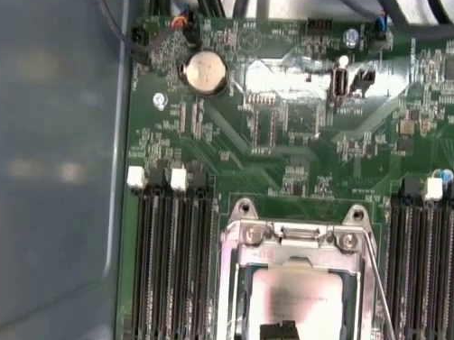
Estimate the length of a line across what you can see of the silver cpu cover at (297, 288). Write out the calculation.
True size ≈ 7.5 cm
Opposite edges: (220, 284), (374, 292)
Apparent size = √((374 - 220)² + (292 - 284)²) = 154 px
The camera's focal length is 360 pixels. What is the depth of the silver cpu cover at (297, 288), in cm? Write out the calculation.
Distance = focal length × true size / apparent size = 360 × 7.5 / 154 = 17.5 cm
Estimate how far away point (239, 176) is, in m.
0.180
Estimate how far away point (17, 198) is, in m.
0.113
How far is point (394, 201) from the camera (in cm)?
17.3
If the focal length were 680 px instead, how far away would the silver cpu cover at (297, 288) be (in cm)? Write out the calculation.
Distance = focal length × true size / apparent size = 680 × 7.5 / 154 = 33.1 cm
